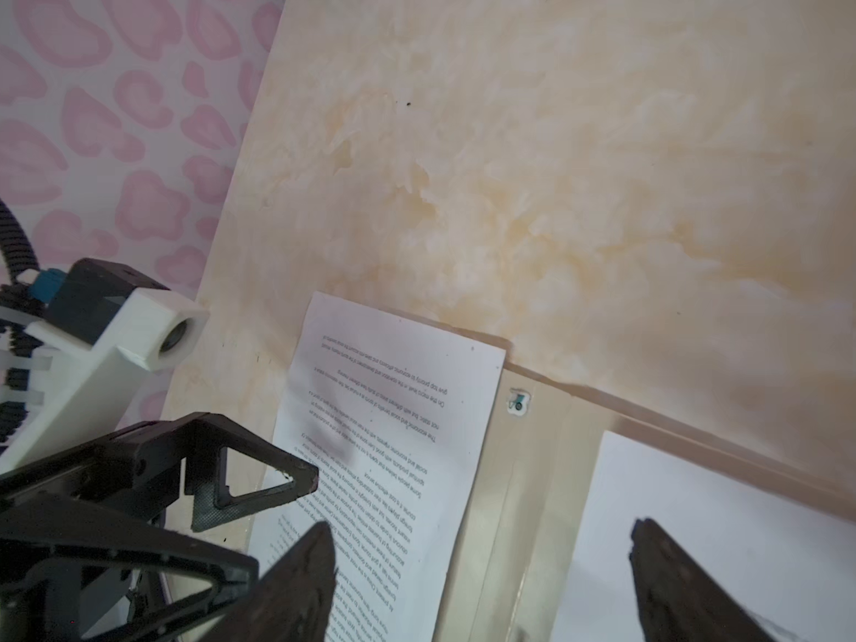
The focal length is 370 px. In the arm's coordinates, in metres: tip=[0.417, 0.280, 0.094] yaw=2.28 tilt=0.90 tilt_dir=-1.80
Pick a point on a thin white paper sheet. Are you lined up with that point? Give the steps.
Thin white paper sheet: at (390, 385)
Spot straight below the gripper: (589, 492)
Gap right in the picture ≈ -0.129 m
Gap up in the picture ≈ 0.049 m
Picture right, in the arm's axes = (cos(yaw), sin(yaw)) = (cos(2.28), sin(2.28)) = (-0.651, 0.759)
Picture up, in the arm's axes = (-sin(yaw), cos(yaw)) = (-0.759, -0.651)
Move = gap right × picture right + gap up × picture up = -0.129 × (-0.651, 0.759) + 0.049 × (-0.759, -0.651) = (0.047, -0.130) m
Target = tip + move = (0.417, 0.280) + (0.047, -0.130) = (0.464, 0.150) m
Length of the move = √(0.047² + (-0.130)²) = 0.138 m
Lined up (within 0.02 m)? 0.138 ≥ 0.02, so no
